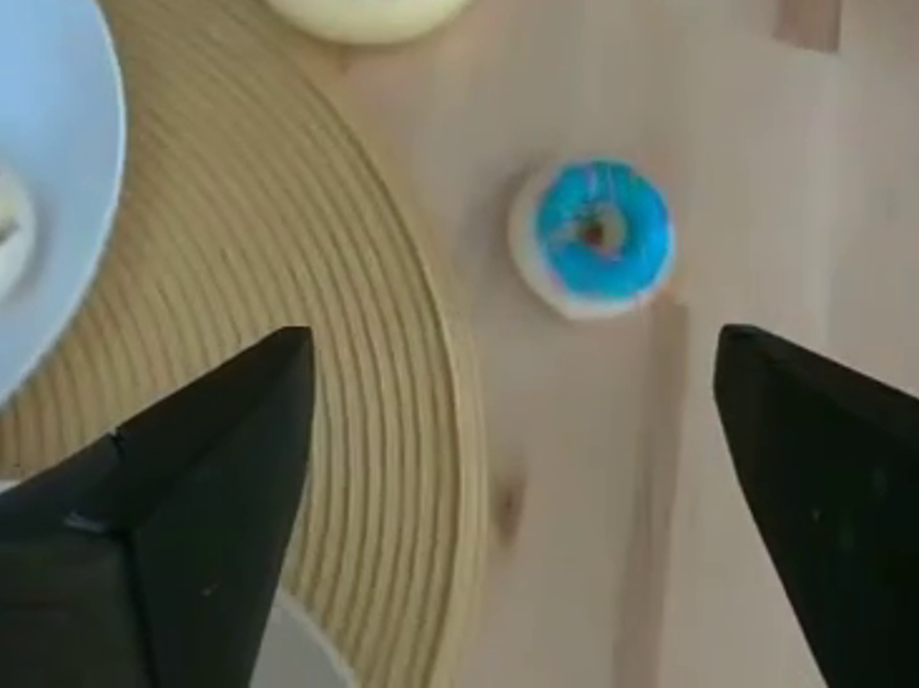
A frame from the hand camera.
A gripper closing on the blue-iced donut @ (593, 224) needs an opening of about 4.7 cm.
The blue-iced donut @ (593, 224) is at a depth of 24.1 cm.
